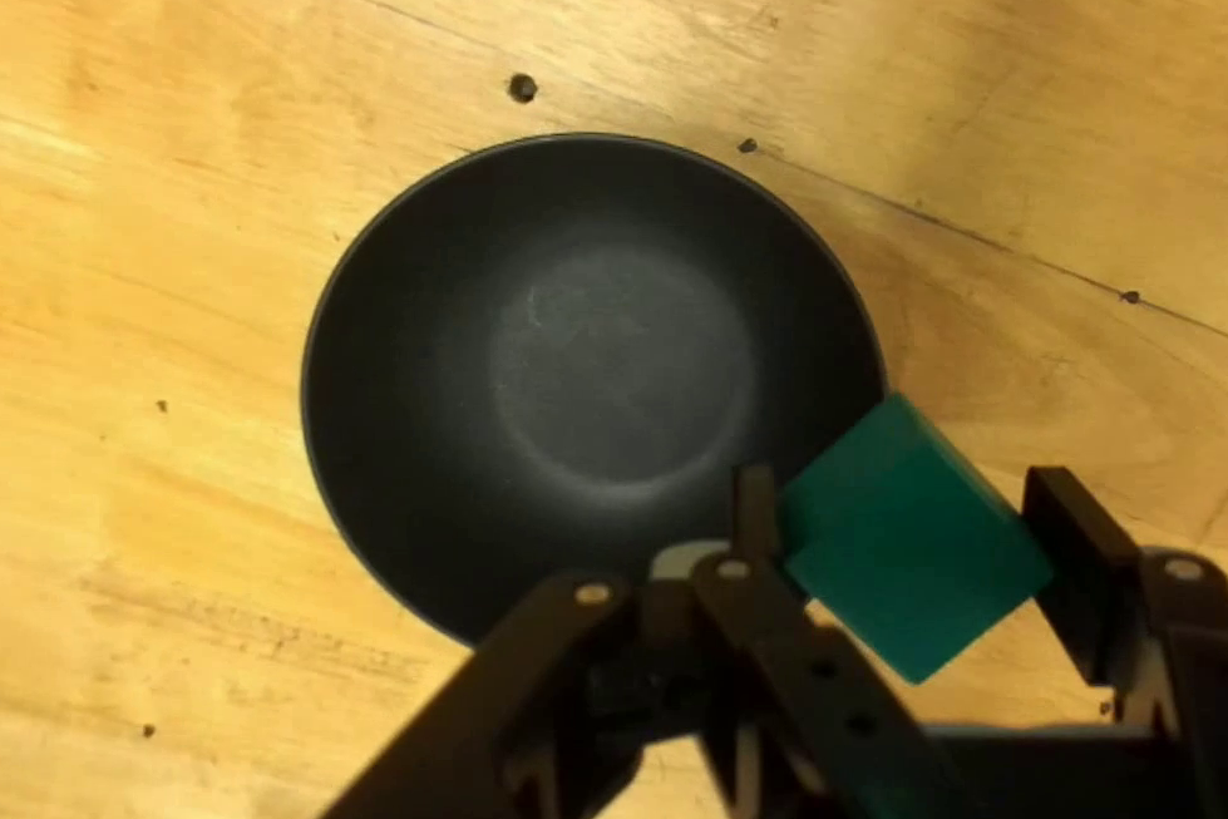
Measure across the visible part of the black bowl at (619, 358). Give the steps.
Actual size ≈ 17.0 cm
Edge pixels: (319, 485), (816, 233)
Apparent size = √((816 − 319)² + (485 − 233)²) = 557 px
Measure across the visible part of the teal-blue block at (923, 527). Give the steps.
Actual size ≈ 3.3 cm
Edge pixels: (832, 611), (981, 475)
Apparent size = √((981 − 832)² + (611 − 475)²) = 202 px
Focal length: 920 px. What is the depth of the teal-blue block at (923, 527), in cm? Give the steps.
Depth = focal length × actual size ÷ apparent size = 920 × 3.3 ÷ 202 = 15.0 cm
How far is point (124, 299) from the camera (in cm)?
33.0
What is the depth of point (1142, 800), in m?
0.087
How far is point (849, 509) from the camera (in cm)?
14.5
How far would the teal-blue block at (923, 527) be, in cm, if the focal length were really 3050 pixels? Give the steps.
Depth = focal length × actual size ÷ apparent size = 3050 × 3.3 ÷ 202 = 49.8 cm
